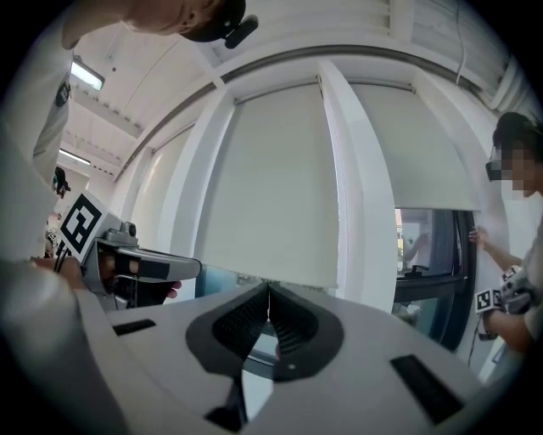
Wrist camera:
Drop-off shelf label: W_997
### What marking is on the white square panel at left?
A black and white fiducial marker pattern

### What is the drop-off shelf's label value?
W_997

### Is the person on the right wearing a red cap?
No, the cap on the person at right is black.

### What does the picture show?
A fisheye view from a gripper with black fingers shows a white room with tall windows covered by pale blinds, and people wearing dark headgear on either side.

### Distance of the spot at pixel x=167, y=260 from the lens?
11cm.

